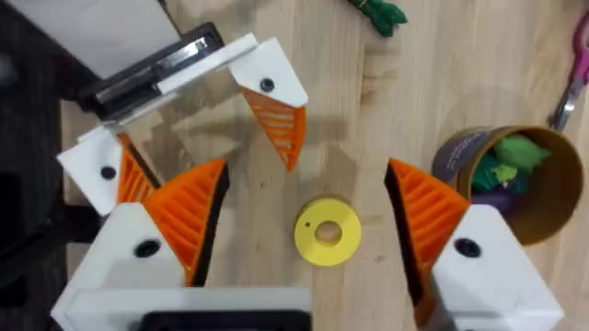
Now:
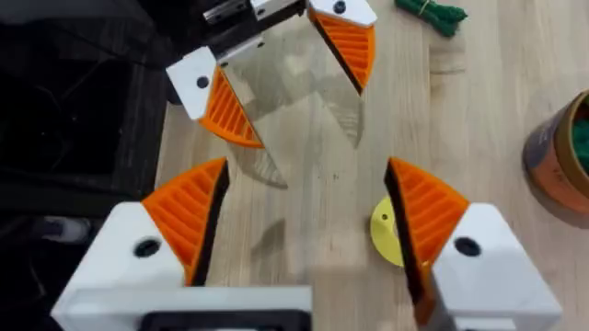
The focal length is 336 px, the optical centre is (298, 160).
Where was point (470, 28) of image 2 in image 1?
[409, 28]
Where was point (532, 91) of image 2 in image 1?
[452, 102]
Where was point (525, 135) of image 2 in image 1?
[437, 149]
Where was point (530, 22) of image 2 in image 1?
[466, 25]
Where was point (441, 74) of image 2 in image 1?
[373, 79]
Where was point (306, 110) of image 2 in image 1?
[231, 114]
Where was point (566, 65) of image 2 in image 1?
[487, 77]
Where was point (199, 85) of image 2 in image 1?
[104, 176]
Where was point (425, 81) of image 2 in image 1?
[357, 84]
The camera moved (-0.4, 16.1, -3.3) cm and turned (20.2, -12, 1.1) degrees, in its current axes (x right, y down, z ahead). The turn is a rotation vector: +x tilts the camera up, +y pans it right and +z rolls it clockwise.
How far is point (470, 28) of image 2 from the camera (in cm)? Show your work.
Same point in image 1: (409, 28)
Lens distortion: small
Corrected for the turn = (409, 28) rotated by (-20.2, 12, -1.1) degrees = (481, 144)
Disparity in y = 144 - 28 = 116 px
Pixels from centre = 144 - 160 = -16 px
Depth = (focal length × move down - pixels from centre × move ahead) / disparity = (336 × 16.1 - (-16) × (-3.3)) / 116 = (5409.6 - 52.8) / 116 = 5356.8 / 116 = 46.2 cm
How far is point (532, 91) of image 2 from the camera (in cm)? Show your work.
Same point in image 1: (452, 102)
Lens distortion: small
Corrected for the turn = (452, 102) rotated by (-20.2, 12, -1.1) degrees = (548, 218)
Disparity in y = 218 - 91 = 127 px
Pixels from centre = 218 - 160 = 58 px
Depth = (focal length × move down - pixels from centre × move ahead) / disparity = (336 × 16.1 - 58 × (-3.3)) / 127 = (5409.6 - (-191.4)) / 127 = 5601 / 127 = 44.1 cm
